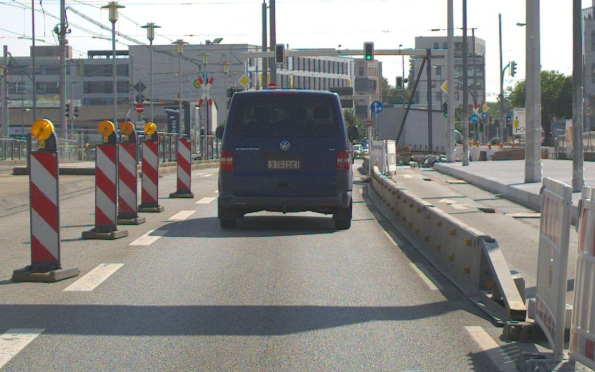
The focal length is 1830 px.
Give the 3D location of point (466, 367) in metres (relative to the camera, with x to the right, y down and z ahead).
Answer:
(1.03, 1.10, 11.15)

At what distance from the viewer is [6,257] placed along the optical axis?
1907 centimetres

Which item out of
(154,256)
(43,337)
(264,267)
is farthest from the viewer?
(154,256)

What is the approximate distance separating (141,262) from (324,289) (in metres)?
3.34

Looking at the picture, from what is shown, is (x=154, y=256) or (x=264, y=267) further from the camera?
(x=154, y=256)

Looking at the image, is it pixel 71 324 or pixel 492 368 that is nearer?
pixel 492 368

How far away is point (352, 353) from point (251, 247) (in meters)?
9.52

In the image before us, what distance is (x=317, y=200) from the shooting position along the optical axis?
24.4m

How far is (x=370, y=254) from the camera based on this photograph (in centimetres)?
2029

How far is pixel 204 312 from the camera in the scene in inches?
554

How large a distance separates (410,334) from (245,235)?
10714 mm

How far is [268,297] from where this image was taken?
599 inches

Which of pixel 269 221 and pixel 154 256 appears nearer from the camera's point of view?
pixel 154 256

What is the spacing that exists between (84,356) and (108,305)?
3.05 m

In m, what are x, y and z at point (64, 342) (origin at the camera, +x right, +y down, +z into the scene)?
(-1.55, 1.03, 12.15)

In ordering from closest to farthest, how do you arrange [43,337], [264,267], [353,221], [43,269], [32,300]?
[43,337], [32,300], [43,269], [264,267], [353,221]

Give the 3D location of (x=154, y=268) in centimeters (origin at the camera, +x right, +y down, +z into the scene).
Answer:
(-140, 81, 1799)

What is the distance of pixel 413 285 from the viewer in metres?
16.5

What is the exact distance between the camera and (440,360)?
11.3 meters

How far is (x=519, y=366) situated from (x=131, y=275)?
6.79 m

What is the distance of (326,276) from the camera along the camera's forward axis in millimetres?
17276

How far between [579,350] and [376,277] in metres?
6.73

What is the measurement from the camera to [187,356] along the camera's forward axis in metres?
11.5
